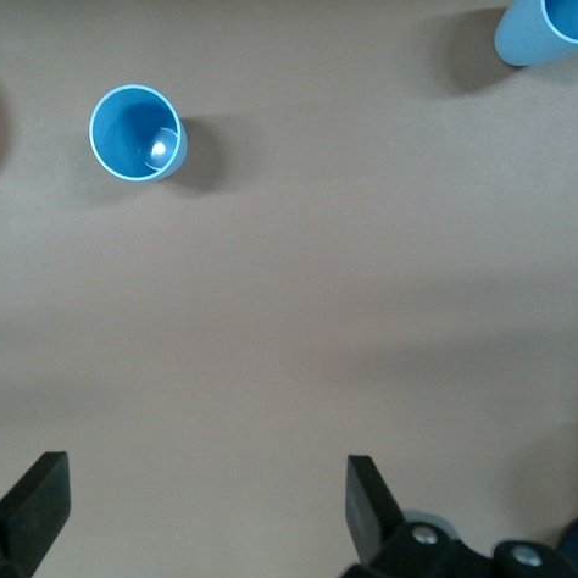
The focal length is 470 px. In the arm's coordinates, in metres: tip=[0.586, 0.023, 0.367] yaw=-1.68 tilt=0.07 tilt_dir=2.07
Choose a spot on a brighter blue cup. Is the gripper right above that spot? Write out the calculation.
Brighter blue cup: pixel (135, 128)
Where the gripper would land: (248, 297)
Gap right in the picture ≈ -0.109 m
Gap up in the picture ≈ 0.176 m
Picture right, in the arm's axes = (cos(yaw), sin(yaw)) = (cos(-1.68), sin(-1.68)) = (-0.109, -0.994)
Picture up, in the arm's axes = (-sin(yaw), cos(yaw)) = (0.994, -0.109)
Move = gap right × picture right + gap up × picture up = -0.109 × (-0.109, -0.994) + 0.176 × (0.994, -0.109) = (0.187, 0.089) m
Goal = tip + move = (0.586, 0.023) + (0.187, 0.089) = (0.773, 0.112) m
Length of the move = √(0.187² + 0.089²) = 0.207 m
Lined up (within 0.02 m)? 0.207 ≥ 0.02, so no
